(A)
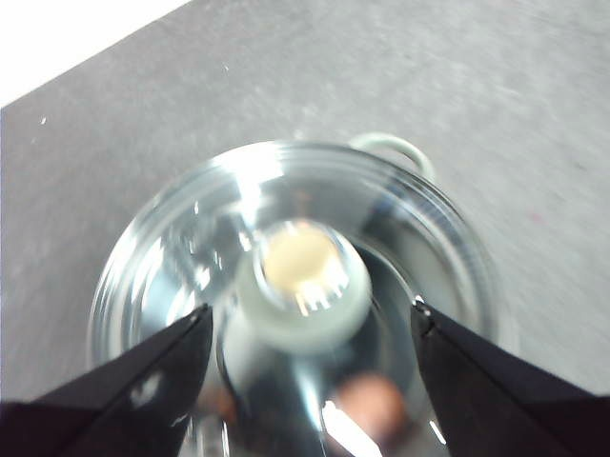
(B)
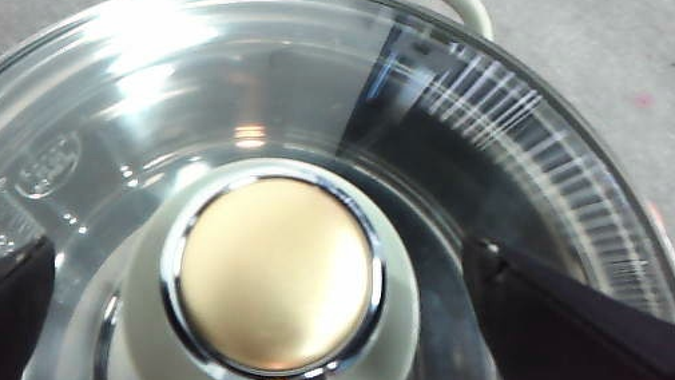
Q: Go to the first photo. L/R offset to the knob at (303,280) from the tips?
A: The left/right displacement of the knob at (303,280) relative to the tool tip is 0.4 cm left.
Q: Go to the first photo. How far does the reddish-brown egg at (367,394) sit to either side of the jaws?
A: With respect to the gripper tips, the lateral displacement of the reddish-brown egg at (367,394) is 3.9 cm right.
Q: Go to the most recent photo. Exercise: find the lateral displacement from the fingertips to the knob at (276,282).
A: The lateral move that lines the hand up with the knob at (276,282) is 0.3 cm right.
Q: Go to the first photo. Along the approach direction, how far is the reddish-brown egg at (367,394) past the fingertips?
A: The reddish-brown egg at (367,394) lies ahead of the gripper tips, along the gripper axis, by 12.9 cm.
